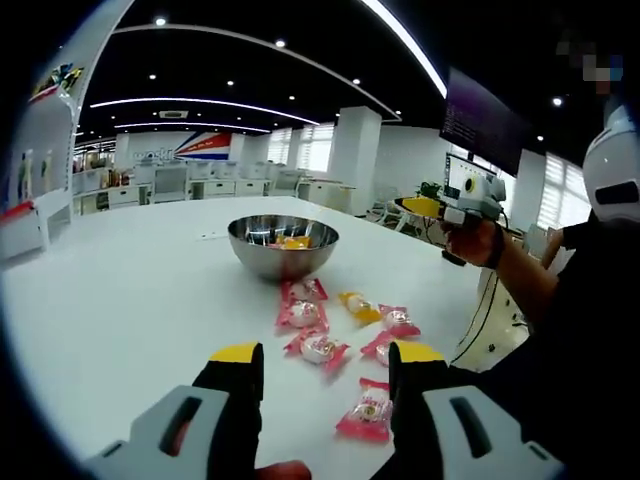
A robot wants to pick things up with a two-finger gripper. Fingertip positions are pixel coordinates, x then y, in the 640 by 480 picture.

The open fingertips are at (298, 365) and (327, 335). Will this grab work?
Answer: Yes

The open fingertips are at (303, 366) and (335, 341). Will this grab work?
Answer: Yes

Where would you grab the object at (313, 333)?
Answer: [[290, 337], [347, 367]]

